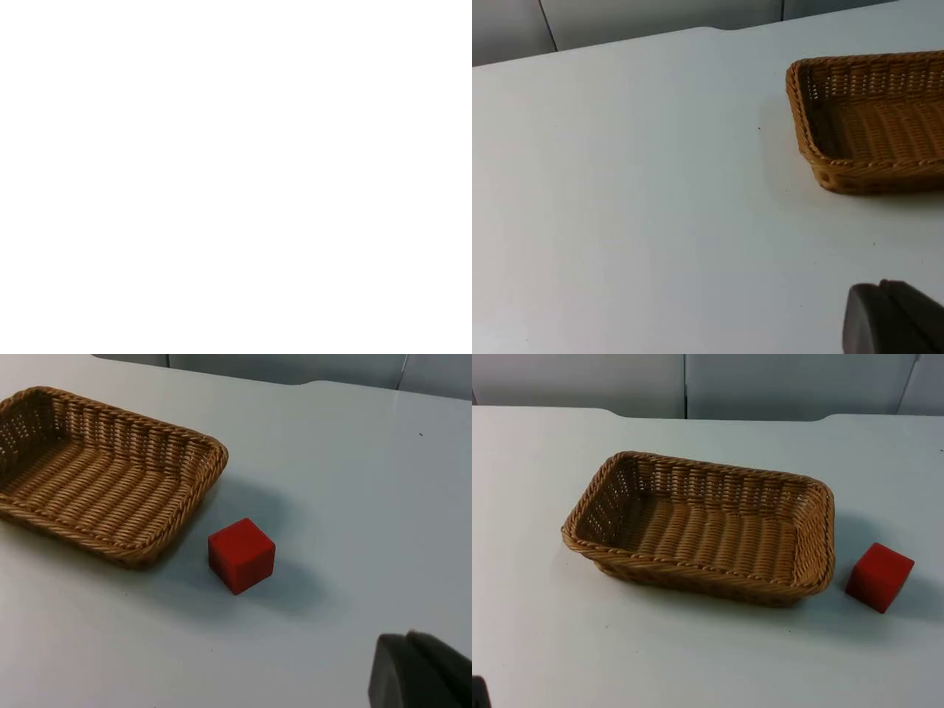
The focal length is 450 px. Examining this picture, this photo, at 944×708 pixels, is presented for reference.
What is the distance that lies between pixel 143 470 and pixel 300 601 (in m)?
0.27

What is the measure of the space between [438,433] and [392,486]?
15.2cm

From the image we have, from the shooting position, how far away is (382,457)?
625 millimetres

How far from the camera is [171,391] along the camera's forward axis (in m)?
0.73

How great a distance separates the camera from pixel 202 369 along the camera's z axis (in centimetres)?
83.8

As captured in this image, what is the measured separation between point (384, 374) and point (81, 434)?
0.51 meters

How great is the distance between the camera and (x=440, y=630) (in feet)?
1.46

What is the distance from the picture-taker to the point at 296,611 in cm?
45.6

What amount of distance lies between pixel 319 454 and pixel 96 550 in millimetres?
345

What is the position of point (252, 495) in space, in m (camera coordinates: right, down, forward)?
(0.022, -0.062, 0.571)

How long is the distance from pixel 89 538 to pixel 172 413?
323 millimetres

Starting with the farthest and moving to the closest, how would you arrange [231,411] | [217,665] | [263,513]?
1. [231,411]
2. [263,513]
3. [217,665]

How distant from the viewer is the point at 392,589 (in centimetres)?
47.6

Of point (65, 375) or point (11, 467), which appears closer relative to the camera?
point (11, 467)

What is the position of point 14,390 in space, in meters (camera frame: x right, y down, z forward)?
(-0.352, -0.245, 0.724)

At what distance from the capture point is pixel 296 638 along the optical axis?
435 mm

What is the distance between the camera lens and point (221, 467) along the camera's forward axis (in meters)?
0.51

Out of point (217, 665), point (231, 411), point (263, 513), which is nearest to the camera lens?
point (217, 665)

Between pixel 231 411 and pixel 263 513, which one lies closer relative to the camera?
pixel 263 513

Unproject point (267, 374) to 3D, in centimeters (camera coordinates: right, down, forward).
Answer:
(5.8, -30.7, 81.9)

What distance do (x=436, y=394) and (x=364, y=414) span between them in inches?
7.09

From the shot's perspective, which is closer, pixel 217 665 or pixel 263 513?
pixel 217 665

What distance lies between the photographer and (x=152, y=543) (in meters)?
0.44
